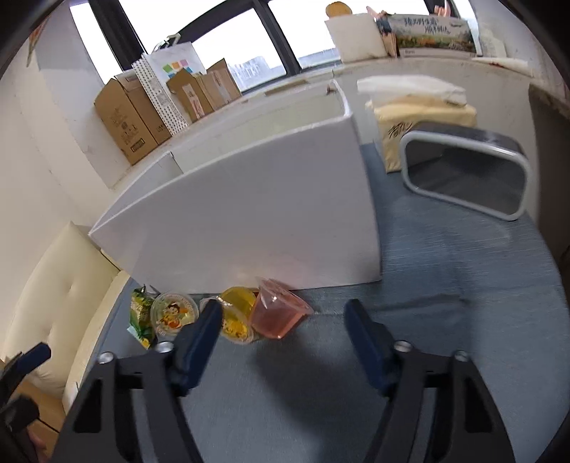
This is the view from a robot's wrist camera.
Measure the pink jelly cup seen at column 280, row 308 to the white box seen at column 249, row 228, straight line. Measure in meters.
0.057 m.

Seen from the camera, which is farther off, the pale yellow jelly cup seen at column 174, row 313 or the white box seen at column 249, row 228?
The pale yellow jelly cup.

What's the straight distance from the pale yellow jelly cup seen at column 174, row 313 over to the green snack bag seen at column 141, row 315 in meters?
0.054 m.

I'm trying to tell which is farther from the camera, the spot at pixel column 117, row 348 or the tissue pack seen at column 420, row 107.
The spot at pixel column 117, row 348.

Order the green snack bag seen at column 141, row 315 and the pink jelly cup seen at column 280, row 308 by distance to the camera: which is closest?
The pink jelly cup.

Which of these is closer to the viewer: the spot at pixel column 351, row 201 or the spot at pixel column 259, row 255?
The spot at pixel column 351, row 201.

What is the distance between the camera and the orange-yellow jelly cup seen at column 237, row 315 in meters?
0.146 m.

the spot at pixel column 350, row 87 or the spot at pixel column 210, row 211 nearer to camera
The spot at pixel column 210, row 211.

